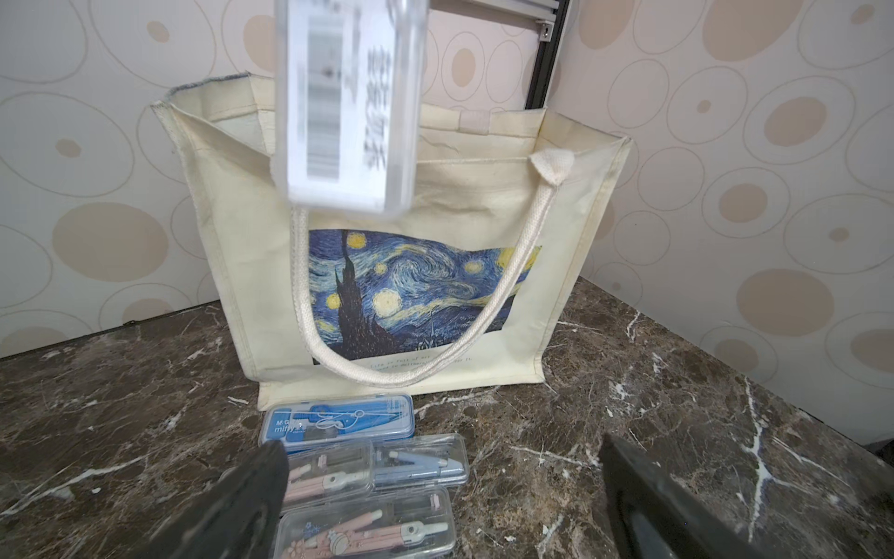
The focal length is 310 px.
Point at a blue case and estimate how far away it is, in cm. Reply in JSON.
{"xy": [339, 420], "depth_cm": 34.3}
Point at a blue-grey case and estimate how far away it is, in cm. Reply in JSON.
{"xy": [420, 466], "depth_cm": 31.8}
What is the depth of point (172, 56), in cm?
36.3
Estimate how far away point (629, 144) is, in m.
0.272
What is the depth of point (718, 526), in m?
0.062
